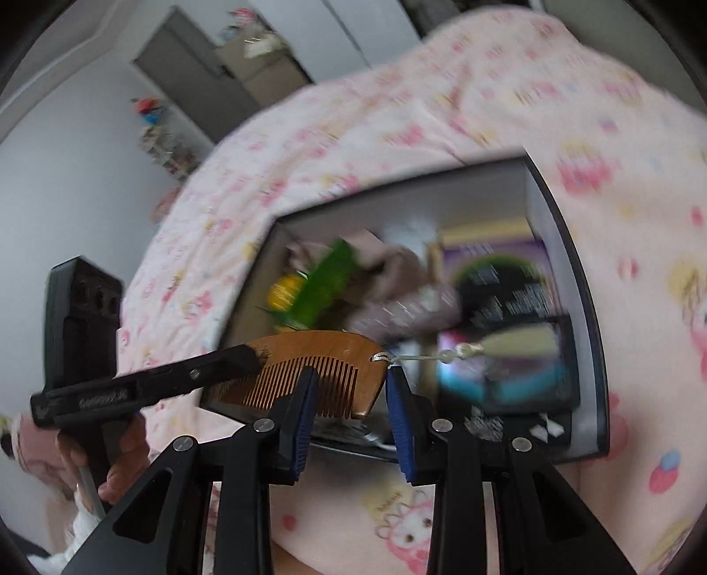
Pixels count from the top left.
How far off is the spot at pixel (528, 419) from whoever took this picture? Answer in mm. No need to be exact. Just the number. Answer: 137
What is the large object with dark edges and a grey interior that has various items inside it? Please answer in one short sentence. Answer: It is an open box.
Please report the distance between the lens and the spot at pixel (142, 376). Answer in mm. No need to be exact. Just the number. Answer: 95
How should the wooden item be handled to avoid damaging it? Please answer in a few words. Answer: Grip gently, avoiding the thin teeth.
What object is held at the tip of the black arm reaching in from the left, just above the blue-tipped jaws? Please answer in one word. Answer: Comb
